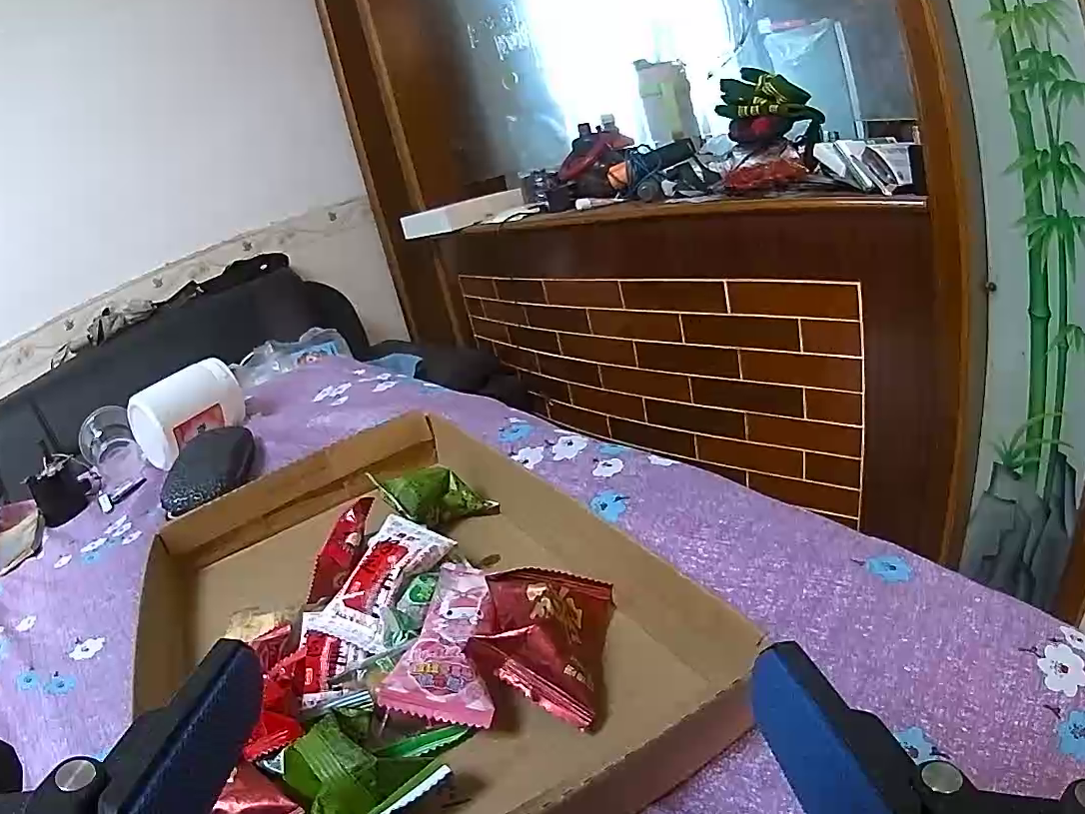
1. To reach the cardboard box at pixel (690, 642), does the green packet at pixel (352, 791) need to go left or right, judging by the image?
right
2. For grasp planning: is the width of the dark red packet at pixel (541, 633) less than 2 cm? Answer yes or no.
no
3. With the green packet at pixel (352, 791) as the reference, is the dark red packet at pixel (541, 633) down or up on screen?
up
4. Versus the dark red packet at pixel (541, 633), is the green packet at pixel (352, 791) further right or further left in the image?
left
